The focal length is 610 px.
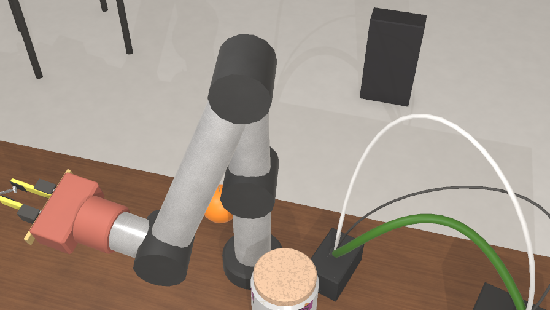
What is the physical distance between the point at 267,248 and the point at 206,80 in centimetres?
167.3

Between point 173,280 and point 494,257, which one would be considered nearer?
point 494,257

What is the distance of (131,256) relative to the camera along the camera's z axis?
80.4 centimetres

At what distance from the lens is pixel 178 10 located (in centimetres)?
284.9

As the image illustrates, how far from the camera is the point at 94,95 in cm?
240.0

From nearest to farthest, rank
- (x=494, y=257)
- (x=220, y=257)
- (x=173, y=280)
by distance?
(x=494, y=257)
(x=173, y=280)
(x=220, y=257)

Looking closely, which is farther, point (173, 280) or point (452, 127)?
point (173, 280)

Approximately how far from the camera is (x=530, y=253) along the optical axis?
66.5 centimetres

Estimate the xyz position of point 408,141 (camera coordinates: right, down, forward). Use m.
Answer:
(0.487, -0.048, 2.224)

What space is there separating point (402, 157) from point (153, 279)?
1511 millimetres

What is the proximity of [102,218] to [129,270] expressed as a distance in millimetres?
161

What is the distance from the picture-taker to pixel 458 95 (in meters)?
2.42

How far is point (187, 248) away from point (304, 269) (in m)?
0.15

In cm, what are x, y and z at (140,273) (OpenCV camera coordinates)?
(-17.3, 15.3, 78.8)

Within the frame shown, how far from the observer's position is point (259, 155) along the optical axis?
0.74 metres

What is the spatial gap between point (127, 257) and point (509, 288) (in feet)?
1.81

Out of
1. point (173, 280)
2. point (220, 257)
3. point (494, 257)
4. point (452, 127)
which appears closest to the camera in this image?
point (452, 127)

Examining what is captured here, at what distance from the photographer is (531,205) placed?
2.01 meters

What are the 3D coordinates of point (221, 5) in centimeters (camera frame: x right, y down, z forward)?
(-25.2, -70.8, 288.7)

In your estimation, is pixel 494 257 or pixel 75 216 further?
pixel 75 216

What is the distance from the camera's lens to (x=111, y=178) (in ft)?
3.49

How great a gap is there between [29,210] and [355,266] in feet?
1.55

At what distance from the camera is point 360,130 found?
226.5cm
